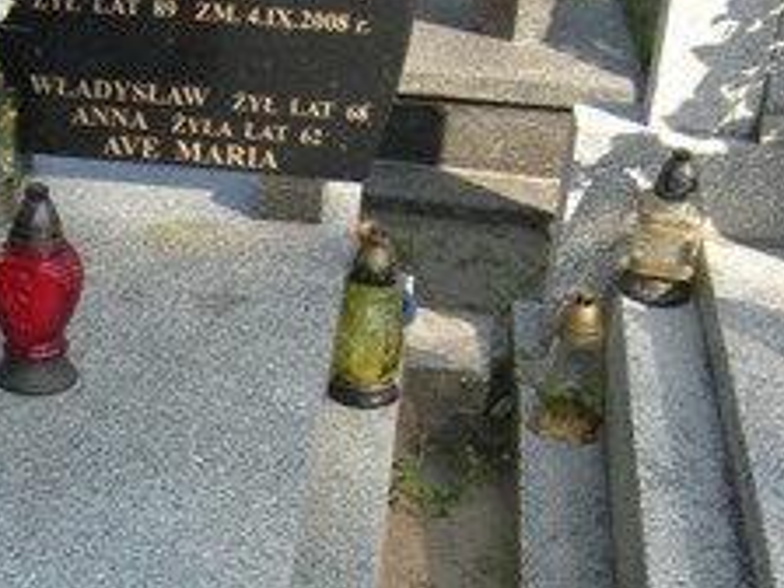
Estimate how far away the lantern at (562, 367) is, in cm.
308.5
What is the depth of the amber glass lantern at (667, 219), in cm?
313.0
